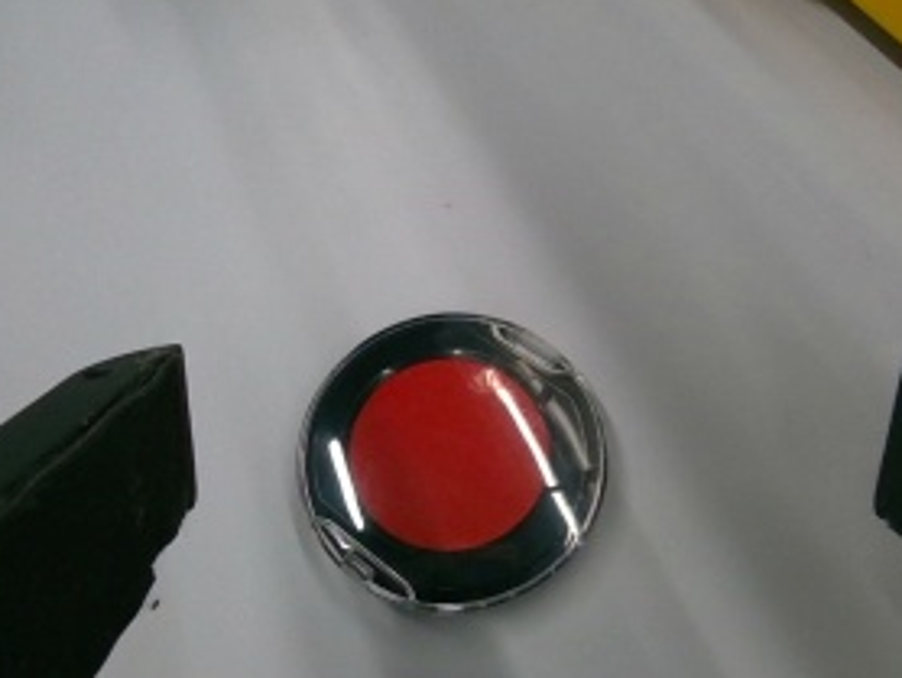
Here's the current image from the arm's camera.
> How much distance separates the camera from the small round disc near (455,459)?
14.4 centimeters
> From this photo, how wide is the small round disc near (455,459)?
6.2 centimeters
